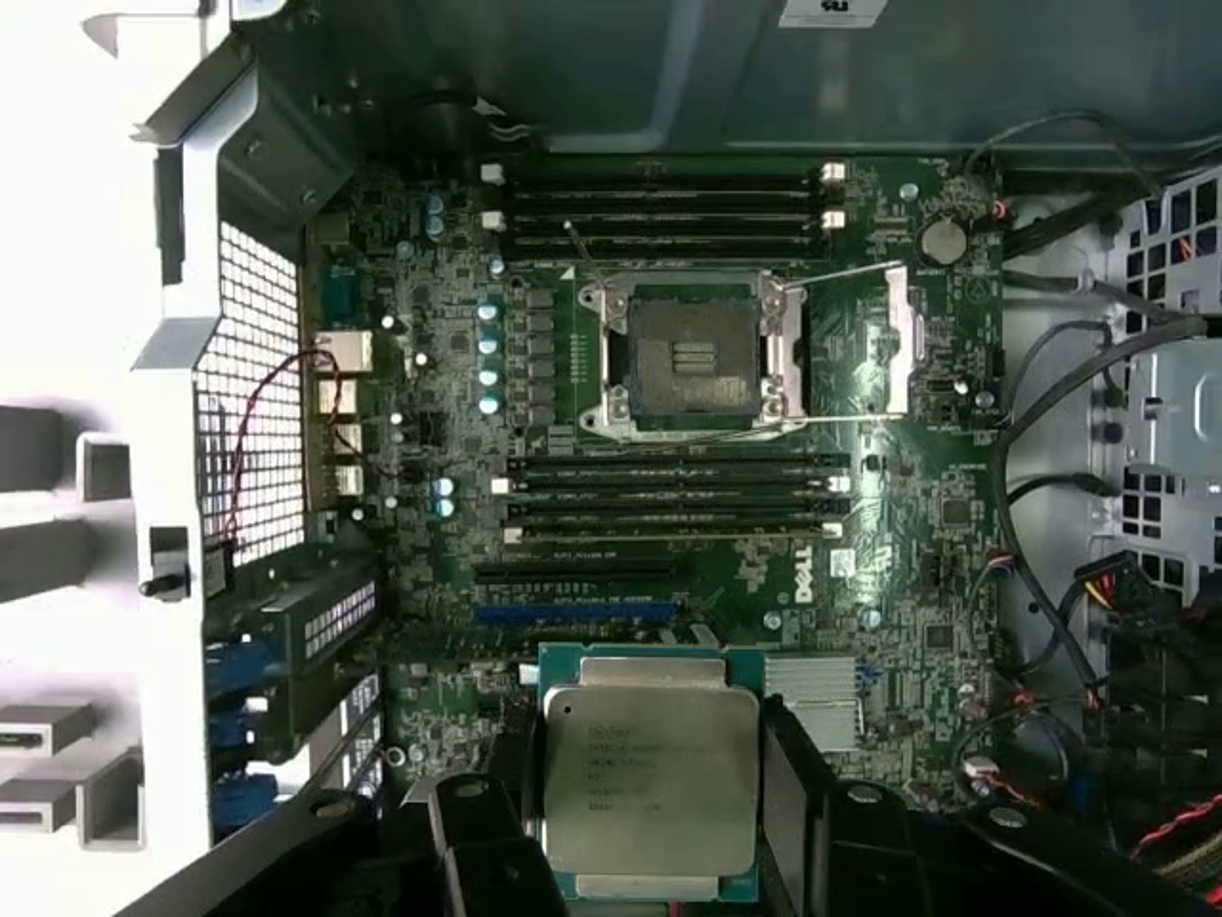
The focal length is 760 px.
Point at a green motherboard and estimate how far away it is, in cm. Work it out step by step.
Pixel: (680, 400)
Endpoints: (366, 475), (986, 483)
Apparent size = sqrt((986 - 366)**2 + (483 - 475)**2) = 620 px
Physical size ~ 28.2 cm
Distance = focal length * physical size / apparent size = 760 * 28.2 / 620 = 34.6 cm
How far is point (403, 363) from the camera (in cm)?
33.8
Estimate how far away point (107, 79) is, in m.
0.350
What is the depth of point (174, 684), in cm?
19.3
